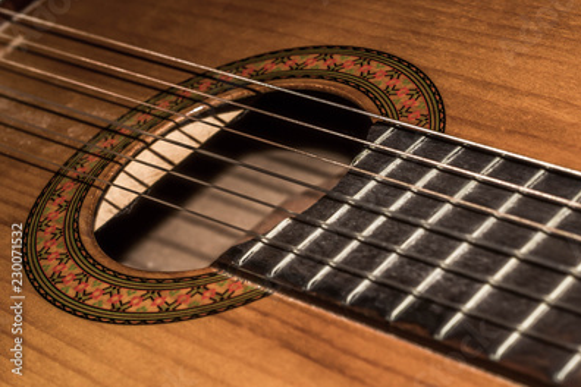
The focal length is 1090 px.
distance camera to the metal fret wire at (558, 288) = 27 centimeters
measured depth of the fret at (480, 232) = 28 centimeters
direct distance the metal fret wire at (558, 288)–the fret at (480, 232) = 3 centimeters
